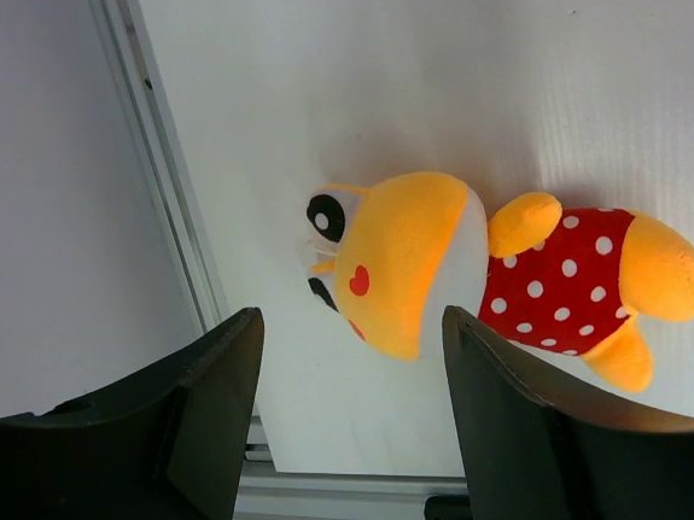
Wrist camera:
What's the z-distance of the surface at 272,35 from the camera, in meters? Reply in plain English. The camera sees the surface at 272,35 at a depth of 0.302 meters.
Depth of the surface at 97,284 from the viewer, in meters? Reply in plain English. The z-distance from the camera to the surface at 97,284 is 0.349 meters.
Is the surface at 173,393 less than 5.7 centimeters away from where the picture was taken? no
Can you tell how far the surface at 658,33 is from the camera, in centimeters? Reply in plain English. Relative to the camera, the surface at 658,33 sits at a depth of 24.0 centimeters.
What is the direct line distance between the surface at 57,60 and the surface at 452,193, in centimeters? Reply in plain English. The actual distance between the surface at 57,60 and the surface at 452,193 is close to 30.0 centimeters.
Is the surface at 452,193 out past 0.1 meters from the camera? yes
